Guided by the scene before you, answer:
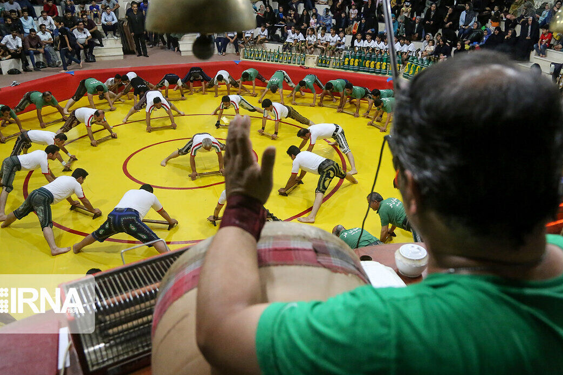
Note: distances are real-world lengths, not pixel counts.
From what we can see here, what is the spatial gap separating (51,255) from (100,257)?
639 mm

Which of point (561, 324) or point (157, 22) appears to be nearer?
point (561, 324)

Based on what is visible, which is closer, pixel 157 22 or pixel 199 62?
pixel 157 22

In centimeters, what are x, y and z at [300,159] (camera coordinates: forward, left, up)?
(737, -32, 45)

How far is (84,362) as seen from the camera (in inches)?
69.4

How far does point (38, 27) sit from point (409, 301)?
16.4 meters

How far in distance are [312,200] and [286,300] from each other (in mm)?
6433

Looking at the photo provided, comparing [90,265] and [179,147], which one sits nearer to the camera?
[90,265]

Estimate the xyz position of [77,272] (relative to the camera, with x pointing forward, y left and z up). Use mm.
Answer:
(5704, 2526, -1052)

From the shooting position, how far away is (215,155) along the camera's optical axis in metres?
9.26

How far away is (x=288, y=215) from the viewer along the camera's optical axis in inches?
279

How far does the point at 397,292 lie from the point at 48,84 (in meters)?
12.7

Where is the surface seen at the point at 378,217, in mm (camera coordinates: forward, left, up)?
(7068, -1537, -471)

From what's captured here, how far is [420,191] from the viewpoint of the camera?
931 millimetres

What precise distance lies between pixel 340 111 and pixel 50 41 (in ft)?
29.7

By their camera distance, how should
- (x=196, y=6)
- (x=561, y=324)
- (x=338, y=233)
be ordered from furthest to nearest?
(x=338, y=233), (x=196, y=6), (x=561, y=324)

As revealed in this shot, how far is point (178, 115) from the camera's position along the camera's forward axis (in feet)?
37.2

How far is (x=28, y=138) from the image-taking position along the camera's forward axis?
810 centimetres

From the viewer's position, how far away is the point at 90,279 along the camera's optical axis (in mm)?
1918

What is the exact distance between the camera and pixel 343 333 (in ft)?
2.63

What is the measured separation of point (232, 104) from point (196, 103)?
1.67 m

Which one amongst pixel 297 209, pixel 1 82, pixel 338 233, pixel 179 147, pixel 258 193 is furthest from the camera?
pixel 1 82

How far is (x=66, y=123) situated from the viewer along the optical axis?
31.8ft
